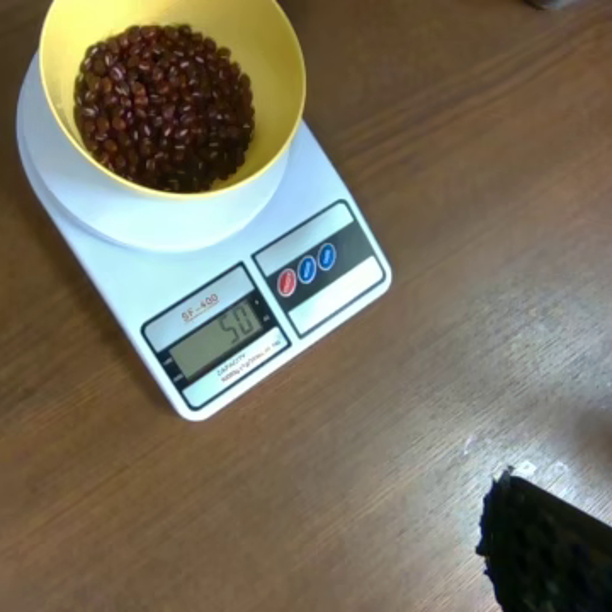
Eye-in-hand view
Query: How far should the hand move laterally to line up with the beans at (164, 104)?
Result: left: 4 cm
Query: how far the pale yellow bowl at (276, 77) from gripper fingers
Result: 24 cm
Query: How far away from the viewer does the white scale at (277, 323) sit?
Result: 31 cm
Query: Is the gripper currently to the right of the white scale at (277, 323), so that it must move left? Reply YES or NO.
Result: NO
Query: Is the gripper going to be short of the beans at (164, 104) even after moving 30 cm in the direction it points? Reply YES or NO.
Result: NO
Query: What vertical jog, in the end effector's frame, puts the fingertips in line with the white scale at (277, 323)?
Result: down: 7 cm
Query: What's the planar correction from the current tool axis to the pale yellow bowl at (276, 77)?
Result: right: 2 cm; up: 5 cm
